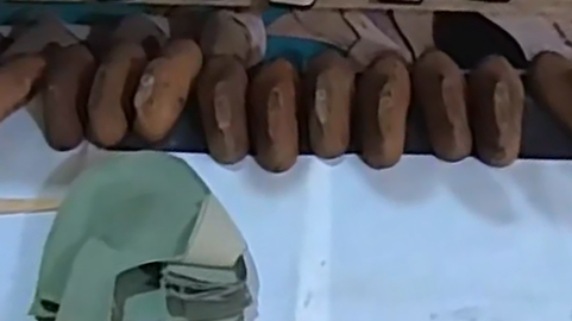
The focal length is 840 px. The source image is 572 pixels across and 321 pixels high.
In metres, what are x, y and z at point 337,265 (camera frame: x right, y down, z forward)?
(0.046, 0.092, 0.748)

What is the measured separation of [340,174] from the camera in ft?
2.652

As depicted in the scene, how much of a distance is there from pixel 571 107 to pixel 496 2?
4.90 inches

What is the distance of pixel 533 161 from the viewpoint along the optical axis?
0.787 metres

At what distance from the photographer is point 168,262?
2.297 feet

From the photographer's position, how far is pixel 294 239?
30.20 inches

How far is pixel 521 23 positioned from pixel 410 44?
0.154m

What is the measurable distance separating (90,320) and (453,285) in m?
0.303

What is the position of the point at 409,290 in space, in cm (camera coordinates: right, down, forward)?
(10.7, 11.1, 72.8)

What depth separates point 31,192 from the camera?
2.704ft

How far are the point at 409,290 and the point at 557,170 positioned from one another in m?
0.190

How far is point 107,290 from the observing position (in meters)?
0.687

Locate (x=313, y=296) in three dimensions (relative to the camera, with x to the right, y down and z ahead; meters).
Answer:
(0.024, 0.116, 0.730)

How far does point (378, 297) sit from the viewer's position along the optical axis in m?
0.726

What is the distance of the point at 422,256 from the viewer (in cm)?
74.7

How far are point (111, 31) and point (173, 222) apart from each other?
1.124 feet

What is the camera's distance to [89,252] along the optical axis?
2.312 ft
